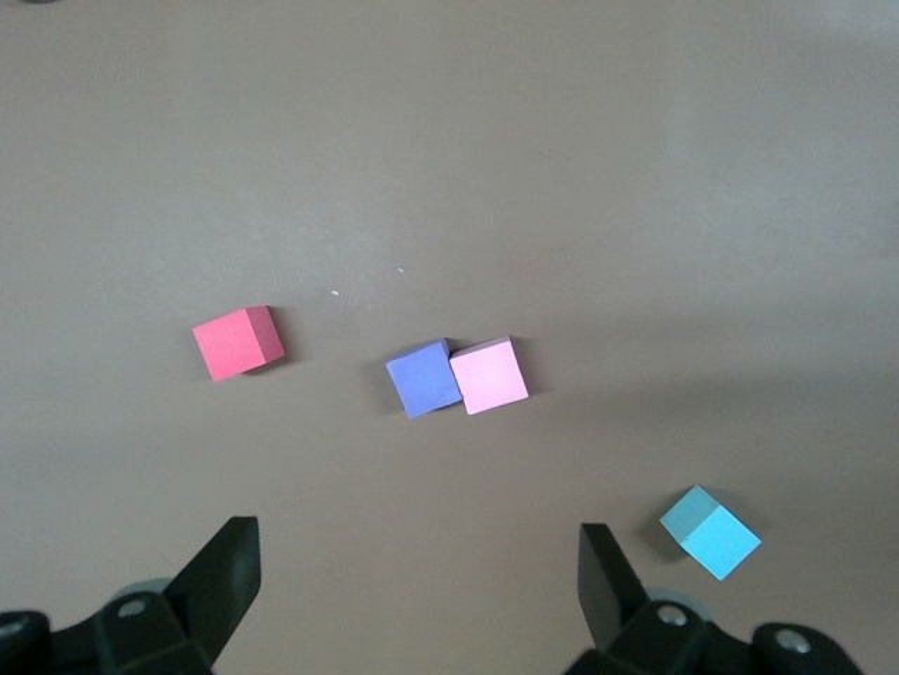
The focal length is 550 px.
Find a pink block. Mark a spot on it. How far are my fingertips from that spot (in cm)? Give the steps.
Where the fingertips would meet: at (419, 549), depth: about 16.4 cm
Pink block: at (239, 343), depth: about 55.1 cm
Forward = object depth - fingertip depth = 55.1 - 16.4 = 38.7 cm
Right of the fingertips: about -20.7 cm
Down from the fingertips: about -6.2 cm
Total distance = sqrt(forward^2 + right^2 + down^2) = sqrt(38.7^2 + (-20.7)^2 + (-6.2)^2) = 44.3 cm
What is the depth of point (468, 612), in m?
0.635
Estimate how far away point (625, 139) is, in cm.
57.3
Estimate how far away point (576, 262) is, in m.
0.588
